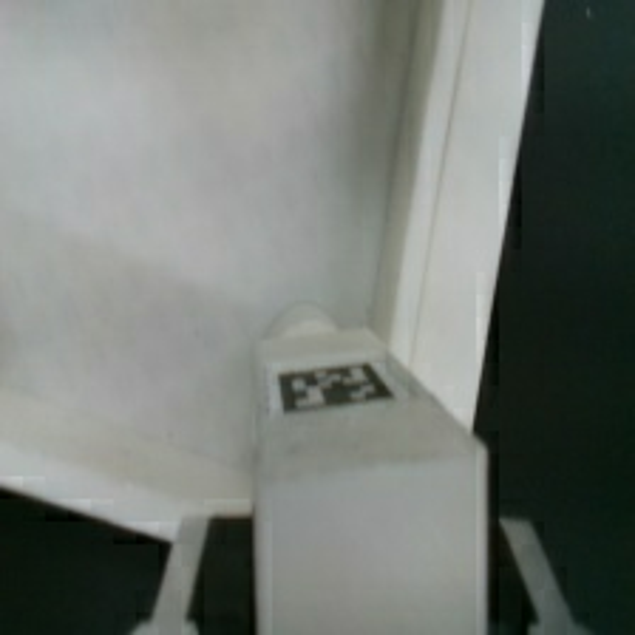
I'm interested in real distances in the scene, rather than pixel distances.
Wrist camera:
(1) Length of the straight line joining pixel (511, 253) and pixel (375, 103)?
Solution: Around 0.058 m, point to point.
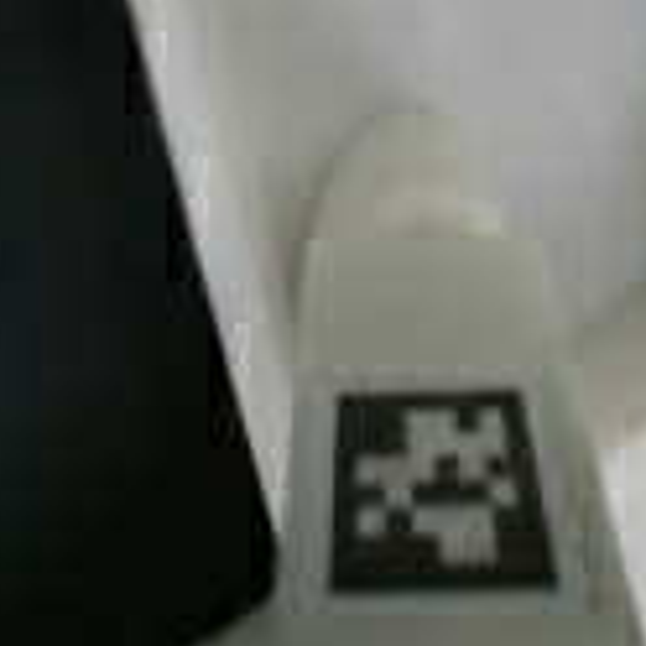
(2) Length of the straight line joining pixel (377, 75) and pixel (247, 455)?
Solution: Around 0.046 m, point to point.
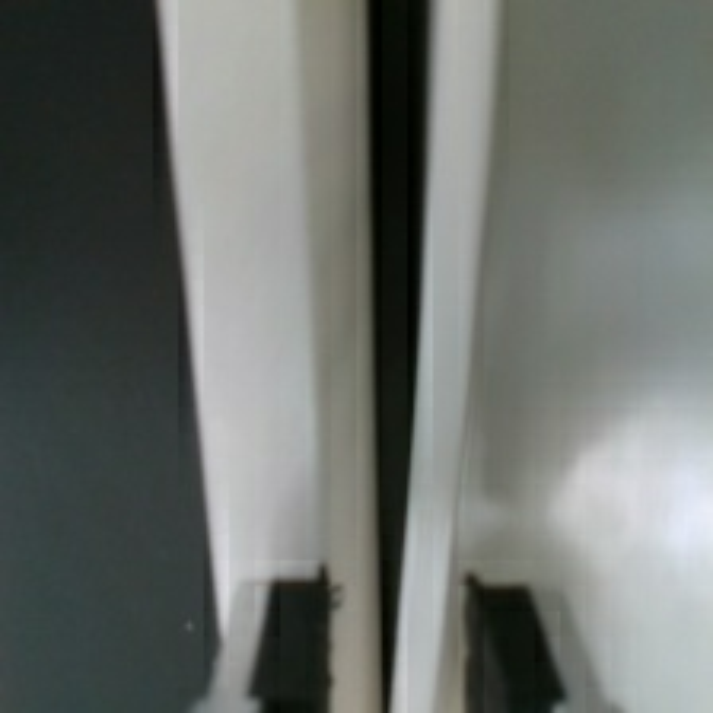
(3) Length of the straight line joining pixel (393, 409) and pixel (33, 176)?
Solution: Around 0.091 m, point to point.
